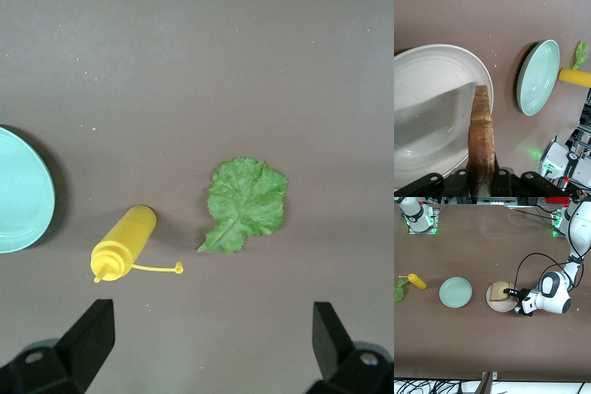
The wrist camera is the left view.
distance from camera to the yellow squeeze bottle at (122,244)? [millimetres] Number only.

391

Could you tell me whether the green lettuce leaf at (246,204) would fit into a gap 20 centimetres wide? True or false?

True.

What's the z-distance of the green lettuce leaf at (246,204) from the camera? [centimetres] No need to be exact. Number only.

50

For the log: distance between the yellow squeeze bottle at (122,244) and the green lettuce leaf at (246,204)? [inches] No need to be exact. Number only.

7

